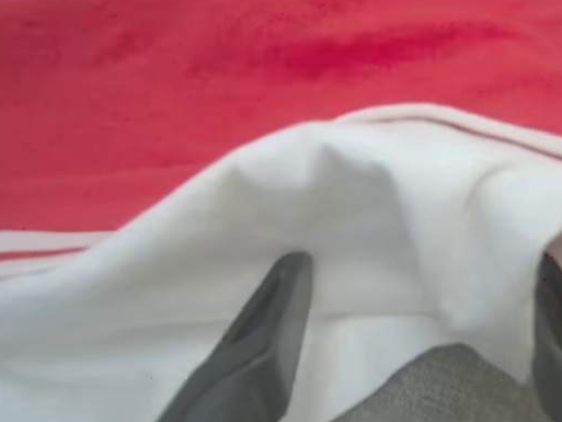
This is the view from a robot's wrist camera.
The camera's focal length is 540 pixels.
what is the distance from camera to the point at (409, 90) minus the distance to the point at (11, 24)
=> about -2.8 cm
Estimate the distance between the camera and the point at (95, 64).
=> about 17.2 cm
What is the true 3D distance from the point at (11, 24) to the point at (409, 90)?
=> about 11.3 cm
